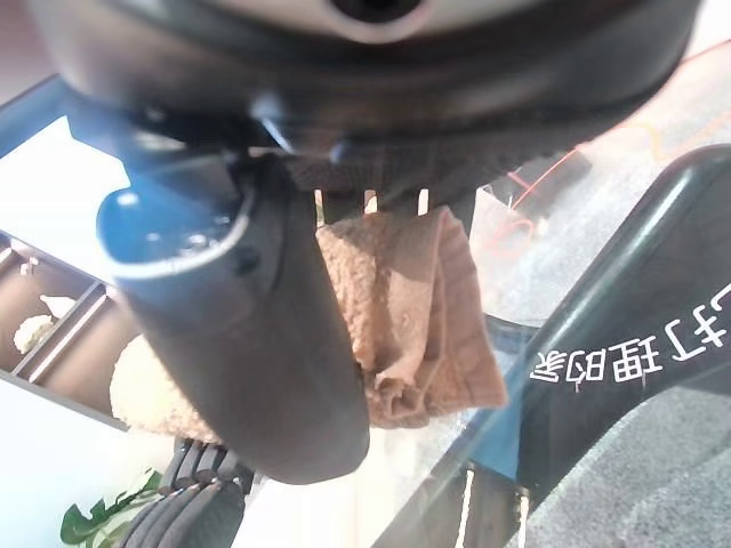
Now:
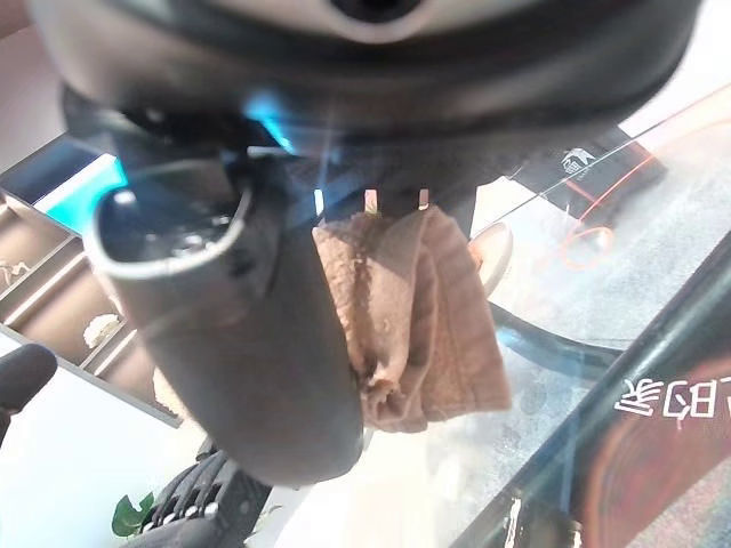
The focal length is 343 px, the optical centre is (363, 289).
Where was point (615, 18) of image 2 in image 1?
on the gripper
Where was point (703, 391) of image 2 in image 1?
[595, 358]
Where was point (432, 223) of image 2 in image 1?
moved
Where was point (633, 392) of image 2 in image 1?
[544, 362]
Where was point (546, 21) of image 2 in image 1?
on the gripper
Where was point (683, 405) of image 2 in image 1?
[581, 371]
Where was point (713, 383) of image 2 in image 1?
[603, 351]
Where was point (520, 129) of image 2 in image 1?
on the gripper
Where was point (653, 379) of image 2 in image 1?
[560, 351]
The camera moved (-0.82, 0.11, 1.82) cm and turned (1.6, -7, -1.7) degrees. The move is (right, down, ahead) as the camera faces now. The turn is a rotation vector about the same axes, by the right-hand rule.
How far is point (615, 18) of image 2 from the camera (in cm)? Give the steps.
Match in image 1: it moves with the camera, so can't triangulate
Depth ≈ 4.2 cm
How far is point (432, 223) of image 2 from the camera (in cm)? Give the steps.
Match in image 1: it moved, so can't triangulate
Depth ≈ 9.2 cm
